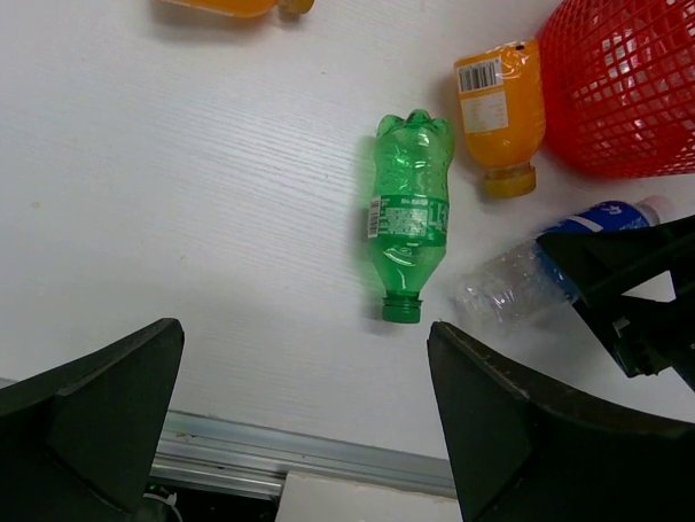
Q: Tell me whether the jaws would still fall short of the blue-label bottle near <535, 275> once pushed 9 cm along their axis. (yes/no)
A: Yes
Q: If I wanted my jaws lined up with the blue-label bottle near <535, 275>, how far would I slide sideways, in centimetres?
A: That's 20.0 cm to the right.
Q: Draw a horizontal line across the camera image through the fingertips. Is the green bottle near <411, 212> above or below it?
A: The green bottle near <411, 212> appears above the fingertips in the camera image.
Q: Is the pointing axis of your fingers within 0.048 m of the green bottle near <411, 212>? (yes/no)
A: No
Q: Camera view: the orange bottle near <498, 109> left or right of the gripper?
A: Going by the photo, right.
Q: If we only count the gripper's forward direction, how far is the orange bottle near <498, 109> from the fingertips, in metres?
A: Around 0.231 m to go.
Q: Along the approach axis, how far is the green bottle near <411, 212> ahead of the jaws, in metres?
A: The green bottle near <411, 212>: 0.160 m.
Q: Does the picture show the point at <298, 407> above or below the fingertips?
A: In the picture, the point at <298, 407> is below the fingertips.
